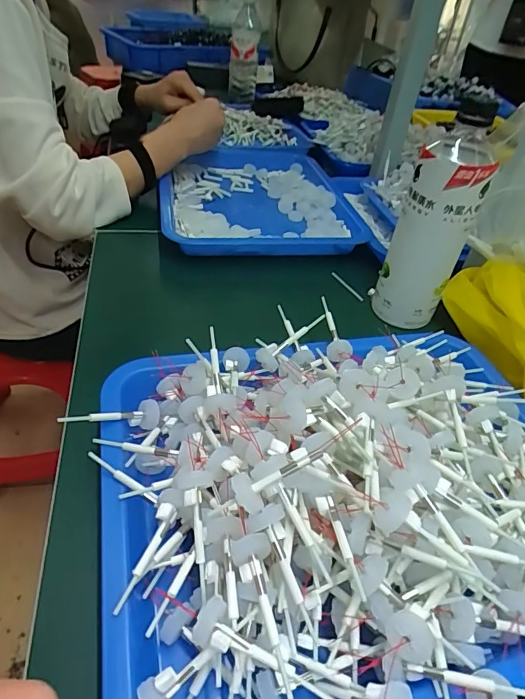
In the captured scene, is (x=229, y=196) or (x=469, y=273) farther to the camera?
(x=229, y=196)

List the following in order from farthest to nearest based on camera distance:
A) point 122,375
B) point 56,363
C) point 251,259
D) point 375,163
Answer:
point 56,363 → point 375,163 → point 251,259 → point 122,375

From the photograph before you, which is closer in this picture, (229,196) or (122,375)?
(122,375)

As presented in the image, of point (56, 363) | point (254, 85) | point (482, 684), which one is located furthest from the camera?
point (254, 85)

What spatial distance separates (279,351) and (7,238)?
533mm

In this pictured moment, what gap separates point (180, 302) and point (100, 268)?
0.424 ft

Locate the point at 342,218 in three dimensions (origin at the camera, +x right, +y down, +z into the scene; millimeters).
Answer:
(112, -185, 642)

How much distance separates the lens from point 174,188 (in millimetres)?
690

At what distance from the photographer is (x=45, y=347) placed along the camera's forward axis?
0.800 meters

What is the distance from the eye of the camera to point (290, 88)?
3.684 feet

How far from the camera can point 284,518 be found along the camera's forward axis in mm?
238

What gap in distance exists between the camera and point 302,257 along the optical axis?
0.578m

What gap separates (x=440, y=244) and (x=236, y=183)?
41.1 centimetres

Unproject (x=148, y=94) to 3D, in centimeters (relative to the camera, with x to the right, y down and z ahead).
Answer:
(-19.9, -44.5, 79.3)

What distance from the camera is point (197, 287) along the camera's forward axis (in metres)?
0.531

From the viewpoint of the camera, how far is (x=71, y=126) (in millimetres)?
855

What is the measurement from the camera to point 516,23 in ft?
6.792

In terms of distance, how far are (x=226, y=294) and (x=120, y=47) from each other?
1162 mm

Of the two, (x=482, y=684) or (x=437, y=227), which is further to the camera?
(x=437, y=227)

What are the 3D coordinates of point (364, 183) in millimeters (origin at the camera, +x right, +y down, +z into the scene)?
(157, -255, 702)

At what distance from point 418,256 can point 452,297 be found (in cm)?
6.7

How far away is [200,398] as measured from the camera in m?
0.318

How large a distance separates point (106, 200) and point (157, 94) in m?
0.327
